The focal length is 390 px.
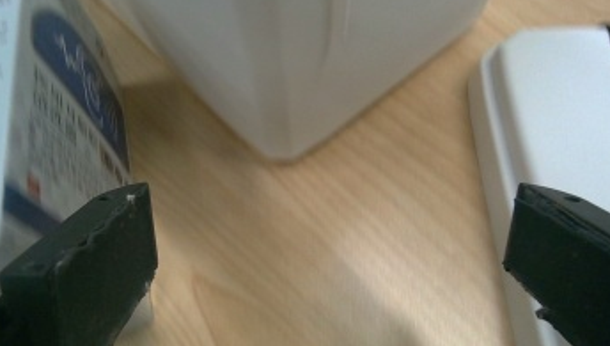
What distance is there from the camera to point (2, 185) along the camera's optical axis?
83 mm

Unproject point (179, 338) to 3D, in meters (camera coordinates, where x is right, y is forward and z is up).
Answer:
(-0.048, 0.147, -0.064)

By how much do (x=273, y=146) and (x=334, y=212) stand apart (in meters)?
0.04

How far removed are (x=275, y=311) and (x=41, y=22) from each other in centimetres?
13.4

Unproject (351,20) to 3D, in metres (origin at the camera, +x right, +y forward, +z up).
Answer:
(0.016, 0.134, 0.053)

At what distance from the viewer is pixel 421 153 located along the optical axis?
18.6cm

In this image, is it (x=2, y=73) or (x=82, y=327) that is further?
(x=2, y=73)

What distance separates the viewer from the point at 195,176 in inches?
7.25

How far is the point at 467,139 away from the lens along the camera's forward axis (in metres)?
0.19

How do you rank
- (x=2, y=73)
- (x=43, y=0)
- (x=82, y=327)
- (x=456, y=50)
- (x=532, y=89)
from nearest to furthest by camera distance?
(x=82, y=327) → (x=2, y=73) → (x=43, y=0) → (x=532, y=89) → (x=456, y=50)

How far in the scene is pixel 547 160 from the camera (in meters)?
0.15

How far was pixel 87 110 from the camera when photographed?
149mm

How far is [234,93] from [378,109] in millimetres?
81

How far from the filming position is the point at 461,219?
16.8 cm

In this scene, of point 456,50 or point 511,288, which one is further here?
point 456,50

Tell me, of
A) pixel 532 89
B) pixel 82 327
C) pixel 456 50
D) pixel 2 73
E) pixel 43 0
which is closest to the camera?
pixel 82 327

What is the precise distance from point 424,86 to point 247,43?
0.12 metres

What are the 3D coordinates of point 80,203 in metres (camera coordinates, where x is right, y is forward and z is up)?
(-0.064, 0.107, -0.009)

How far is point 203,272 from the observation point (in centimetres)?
16.0

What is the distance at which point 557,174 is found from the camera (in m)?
0.15

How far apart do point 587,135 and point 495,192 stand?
41 mm

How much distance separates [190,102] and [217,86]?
0.172ft

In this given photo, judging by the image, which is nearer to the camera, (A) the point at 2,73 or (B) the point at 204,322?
(A) the point at 2,73
